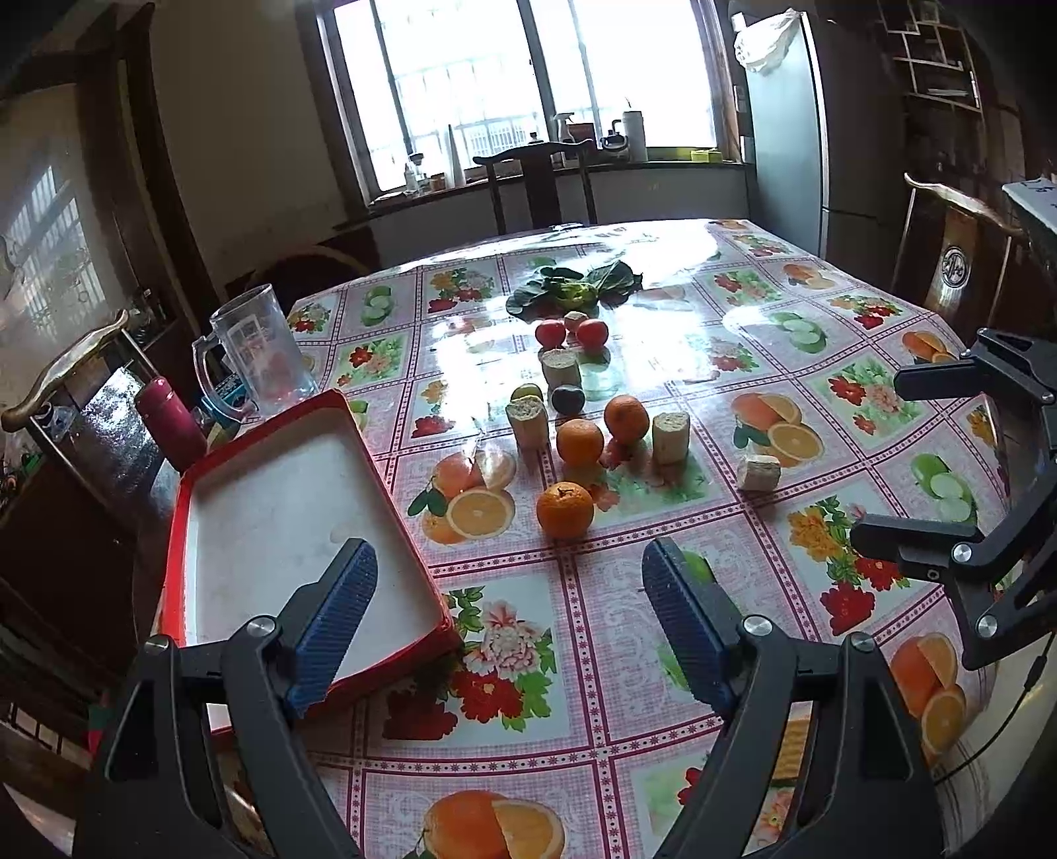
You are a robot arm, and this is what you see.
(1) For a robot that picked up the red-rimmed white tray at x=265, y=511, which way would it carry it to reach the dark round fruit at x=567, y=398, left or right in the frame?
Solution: right
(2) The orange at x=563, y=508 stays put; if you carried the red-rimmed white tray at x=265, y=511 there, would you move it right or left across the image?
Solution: right
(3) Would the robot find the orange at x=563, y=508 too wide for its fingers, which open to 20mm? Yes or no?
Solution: Yes
